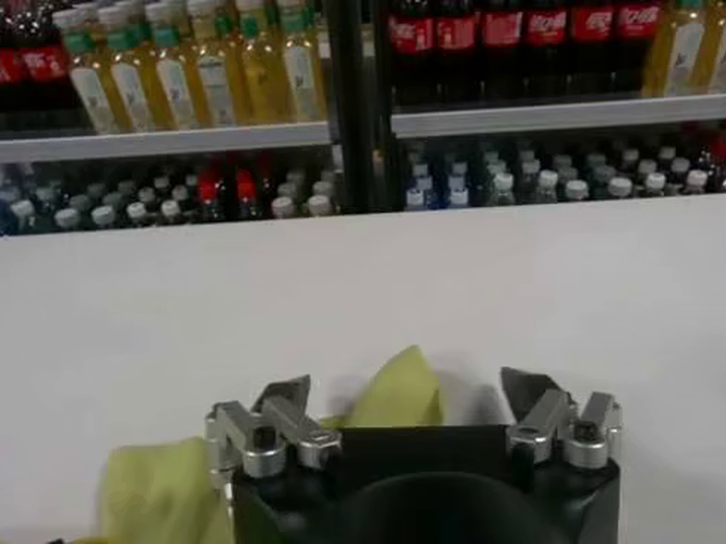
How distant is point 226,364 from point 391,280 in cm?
10.7

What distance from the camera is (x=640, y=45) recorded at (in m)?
0.76

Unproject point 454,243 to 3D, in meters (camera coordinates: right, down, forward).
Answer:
(0.063, -0.019, 0.330)

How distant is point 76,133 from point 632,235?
3.026 feet

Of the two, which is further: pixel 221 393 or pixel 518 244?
pixel 518 244

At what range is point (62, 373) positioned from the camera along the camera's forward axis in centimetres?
26.5

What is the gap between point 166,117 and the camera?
87.9 cm

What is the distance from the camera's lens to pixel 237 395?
23.8cm

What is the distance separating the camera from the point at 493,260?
1.011 feet

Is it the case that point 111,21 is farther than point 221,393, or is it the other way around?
point 111,21

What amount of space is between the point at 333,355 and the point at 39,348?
0.17m

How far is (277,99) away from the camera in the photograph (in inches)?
33.38

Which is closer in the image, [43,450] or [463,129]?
[43,450]

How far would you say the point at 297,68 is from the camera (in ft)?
2.66

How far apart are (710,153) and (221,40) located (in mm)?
934

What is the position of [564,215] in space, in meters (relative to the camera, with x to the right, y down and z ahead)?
(0.145, -0.041, 0.344)

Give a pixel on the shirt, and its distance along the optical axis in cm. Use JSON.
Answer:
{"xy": [399, 388], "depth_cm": 20.8}

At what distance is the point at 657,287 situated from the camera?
27.0cm
